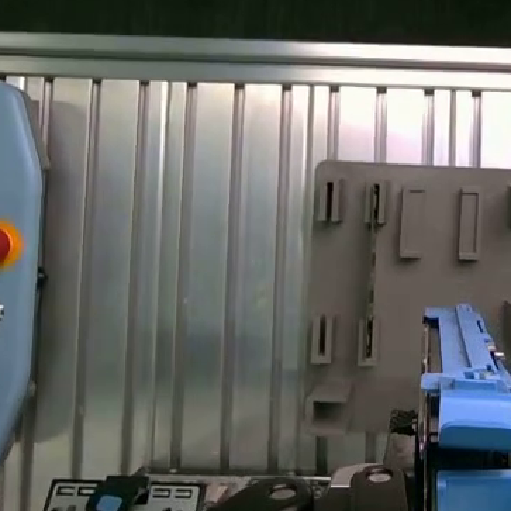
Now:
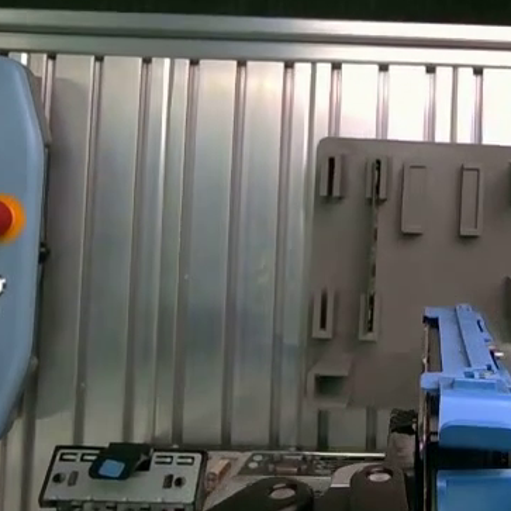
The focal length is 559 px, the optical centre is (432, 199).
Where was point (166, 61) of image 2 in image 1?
[164, 83]
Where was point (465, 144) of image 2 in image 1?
[463, 167]
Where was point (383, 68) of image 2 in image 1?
[381, 90]
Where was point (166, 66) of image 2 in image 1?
[164, 89]
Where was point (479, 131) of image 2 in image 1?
[477, 154]
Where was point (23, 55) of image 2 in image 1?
[20, 79]
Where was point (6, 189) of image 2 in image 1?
[4, 216]
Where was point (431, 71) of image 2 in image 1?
[429, 93]
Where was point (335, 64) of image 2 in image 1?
[333, 86]
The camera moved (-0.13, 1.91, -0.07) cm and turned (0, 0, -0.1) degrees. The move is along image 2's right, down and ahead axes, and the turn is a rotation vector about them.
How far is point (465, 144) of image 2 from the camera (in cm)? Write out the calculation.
Same point in image 1: (463, 167)
Lens distortion: small
Without the rotation = (463, 167) rotated by (0, 0, 0.1) degrees = (463, 167)
Parallax in y = 167 − 144 = 23 px
Pixels from centre = 167 − 199 = -32 px
Depth = (focal length × move down − pixels from centre × move ahead) / parallax = (559 × 1.91 − (-32) × (-0.07)) / 23 = (1067.69 − 2.24) / 23 = 1065.45 / 23 = 46.3 cm
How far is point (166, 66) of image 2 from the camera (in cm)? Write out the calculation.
Same point in image 1: (164, 89)
Lens distortion: small
Without the rotation = (164, 89) rotated by (0, 0, 0.1) degrees = (164, 89)
Parallax in y = 89 − 66 = 23 px
Pixels from centre = 89 − 199 = -110 px
Depth = (focal length × move down − pixels from centre × move ahead) / parallax = (559 × 1.91 − (-110) × (-0.07)) / 23 = (1067.69 − 7.7) / 23 = 1059.99 / 23 = 46.1 cm
